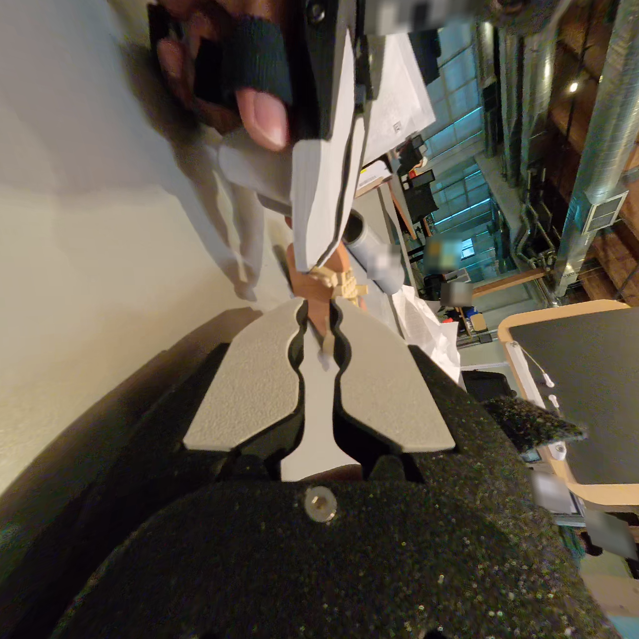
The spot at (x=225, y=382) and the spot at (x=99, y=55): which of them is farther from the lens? The spot at (x=99, y=55).
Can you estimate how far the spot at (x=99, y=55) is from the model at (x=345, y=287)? Around 0.170 m.
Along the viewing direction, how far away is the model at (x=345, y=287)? Around 0.186 m.
